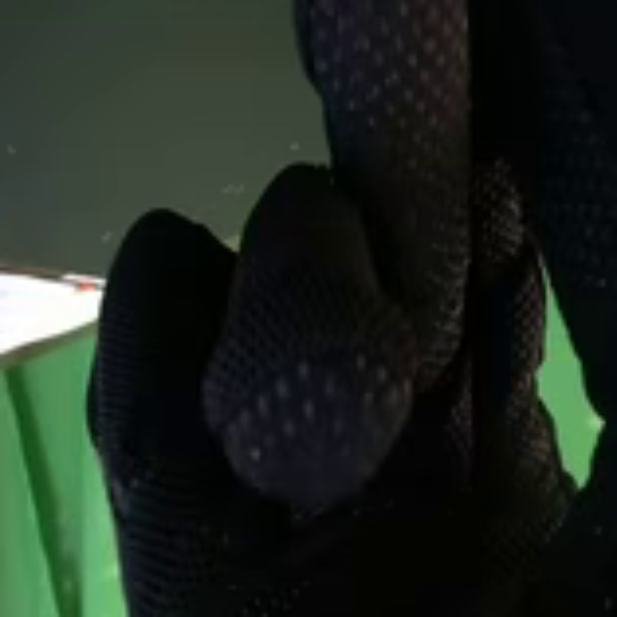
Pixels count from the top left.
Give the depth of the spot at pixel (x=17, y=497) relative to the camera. About 91.4 cm.
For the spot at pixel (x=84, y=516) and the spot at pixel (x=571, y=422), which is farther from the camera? I'd go with the spot at pixel (x=84, y=516).
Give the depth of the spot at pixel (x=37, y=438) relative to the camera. Looks like 92.2 cm.
